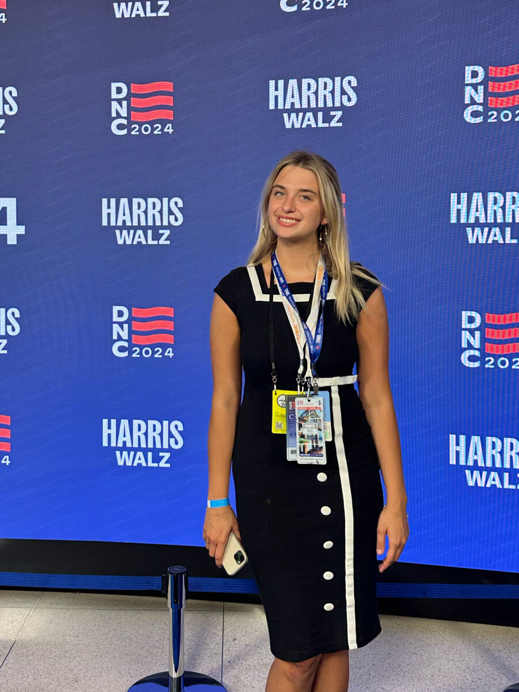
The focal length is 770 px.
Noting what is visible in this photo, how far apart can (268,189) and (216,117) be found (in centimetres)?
119

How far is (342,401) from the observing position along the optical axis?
5.95 feet

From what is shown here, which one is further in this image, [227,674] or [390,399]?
[227,674]

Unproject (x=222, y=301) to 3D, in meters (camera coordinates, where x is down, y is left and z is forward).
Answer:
(-0.11, 0.09, 1.83)

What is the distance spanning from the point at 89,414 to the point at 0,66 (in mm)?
1398

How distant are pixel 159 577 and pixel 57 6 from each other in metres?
2.13

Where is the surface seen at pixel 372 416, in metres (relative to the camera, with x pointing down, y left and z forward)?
(0.16, -0.26, 1.86)

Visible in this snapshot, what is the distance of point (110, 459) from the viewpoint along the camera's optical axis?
3.05 metres

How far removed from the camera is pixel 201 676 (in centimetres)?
267

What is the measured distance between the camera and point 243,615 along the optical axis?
126 inches

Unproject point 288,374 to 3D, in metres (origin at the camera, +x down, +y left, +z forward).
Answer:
(0.06, -0.06, 1.76)

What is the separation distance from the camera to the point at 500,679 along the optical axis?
2.79m

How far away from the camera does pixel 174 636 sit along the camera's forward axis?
249 centimetres

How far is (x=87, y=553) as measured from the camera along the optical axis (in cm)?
323

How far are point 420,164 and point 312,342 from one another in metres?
1.35

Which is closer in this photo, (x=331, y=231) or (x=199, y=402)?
(x=331, y=231)

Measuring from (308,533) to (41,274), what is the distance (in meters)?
1.65

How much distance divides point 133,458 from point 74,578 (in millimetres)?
480

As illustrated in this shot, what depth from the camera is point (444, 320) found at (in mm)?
2905

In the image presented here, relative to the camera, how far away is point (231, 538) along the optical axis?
1880mm
